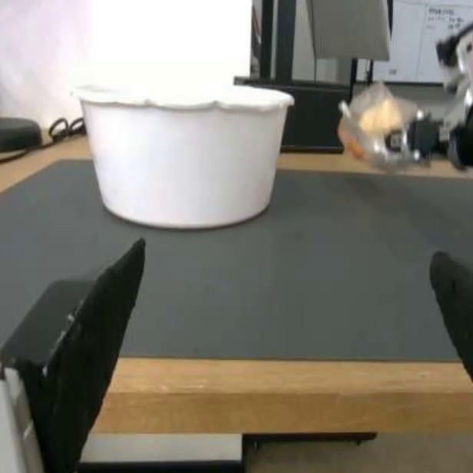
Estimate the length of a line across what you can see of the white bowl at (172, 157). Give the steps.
Real span ~ 18.7 cm
Edges: (93, 157), (277, 157)
Apparent span = 277 - 93 = 184 px
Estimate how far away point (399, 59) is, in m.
2.687
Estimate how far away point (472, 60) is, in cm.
38.4
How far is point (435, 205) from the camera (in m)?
0.477
